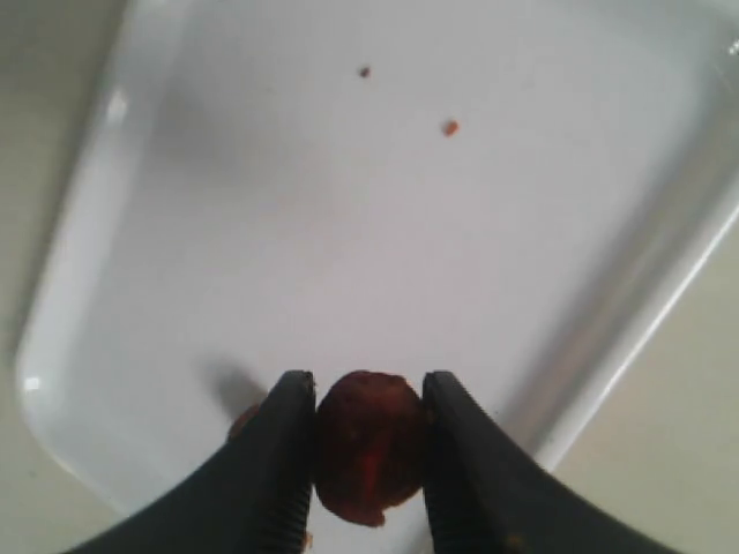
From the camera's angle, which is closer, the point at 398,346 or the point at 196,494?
the point at 196,494

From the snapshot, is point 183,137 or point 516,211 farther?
point 183,137

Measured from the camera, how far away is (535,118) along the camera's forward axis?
16.5 cm

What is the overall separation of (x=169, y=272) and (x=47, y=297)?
0.06 m

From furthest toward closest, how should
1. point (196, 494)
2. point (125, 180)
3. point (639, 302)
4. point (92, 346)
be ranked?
point (92, 346), point (125, 180), point (639, 302), point (196, 494)

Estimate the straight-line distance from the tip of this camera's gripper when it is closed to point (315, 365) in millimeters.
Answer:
84

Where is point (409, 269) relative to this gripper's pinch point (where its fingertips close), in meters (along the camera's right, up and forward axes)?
(0.014, 0.027, 0.064)

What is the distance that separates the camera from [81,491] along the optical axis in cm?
25.4

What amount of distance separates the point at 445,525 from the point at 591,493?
111mm

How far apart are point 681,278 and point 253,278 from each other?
5.38 inches

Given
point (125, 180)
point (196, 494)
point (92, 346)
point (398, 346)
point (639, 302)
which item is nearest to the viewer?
point (196, 494)

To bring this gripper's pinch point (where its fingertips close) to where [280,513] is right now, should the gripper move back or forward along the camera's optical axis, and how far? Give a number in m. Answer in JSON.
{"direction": "back", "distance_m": 0.041}

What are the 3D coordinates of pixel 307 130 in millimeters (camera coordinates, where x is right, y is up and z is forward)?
(-20, 41, 187)

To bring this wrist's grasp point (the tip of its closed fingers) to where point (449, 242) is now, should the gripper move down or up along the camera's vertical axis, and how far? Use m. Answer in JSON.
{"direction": "up", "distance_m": 0.035}

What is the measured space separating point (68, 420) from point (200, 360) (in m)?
0.08

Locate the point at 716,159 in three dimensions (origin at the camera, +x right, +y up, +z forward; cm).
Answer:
(9.3, 2.5, 15.4)

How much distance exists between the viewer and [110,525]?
252 mm

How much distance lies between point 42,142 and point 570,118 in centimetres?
19.7

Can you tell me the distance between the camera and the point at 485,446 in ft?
0.28

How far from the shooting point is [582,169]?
0.17 metres

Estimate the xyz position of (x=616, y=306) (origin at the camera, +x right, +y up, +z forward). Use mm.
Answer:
(72, -15, 166)

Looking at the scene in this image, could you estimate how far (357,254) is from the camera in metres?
0.19

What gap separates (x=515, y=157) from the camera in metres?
0.17

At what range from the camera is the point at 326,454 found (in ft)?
0.35

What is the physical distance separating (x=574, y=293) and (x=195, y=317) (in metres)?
0.14

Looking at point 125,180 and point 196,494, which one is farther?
point 125,180

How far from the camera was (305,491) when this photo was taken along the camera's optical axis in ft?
0.34
